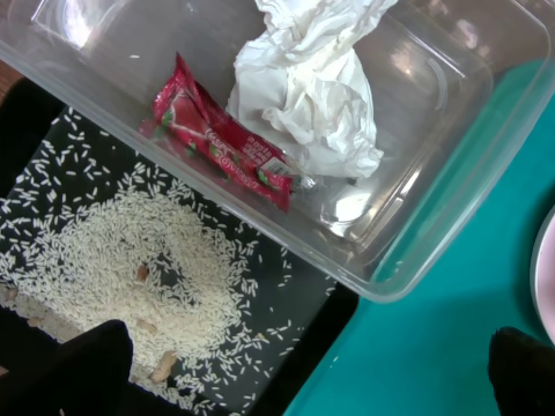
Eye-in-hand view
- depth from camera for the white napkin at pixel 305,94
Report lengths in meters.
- In this image, the depth of the white napkin at pixel 305,94 is roughly 0.253 meters.
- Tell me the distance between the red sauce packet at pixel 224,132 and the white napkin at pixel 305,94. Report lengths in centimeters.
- The real-world distance between the red sauce packet at pixel 224,132 and the white napkin at pixel 305,94 is approximately 6.1 centimeters.
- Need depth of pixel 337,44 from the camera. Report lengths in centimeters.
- The depth of pixel 337,44 is 23.9 centimeters.
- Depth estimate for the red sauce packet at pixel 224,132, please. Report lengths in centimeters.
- The red sauce packet at pixel 224,132 appears at a camera distance of 26.4 centimeters.
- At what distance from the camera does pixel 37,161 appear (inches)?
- The camera is separated from pixel 37,161 by 11.7 inches.
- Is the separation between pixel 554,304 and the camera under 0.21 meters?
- nope
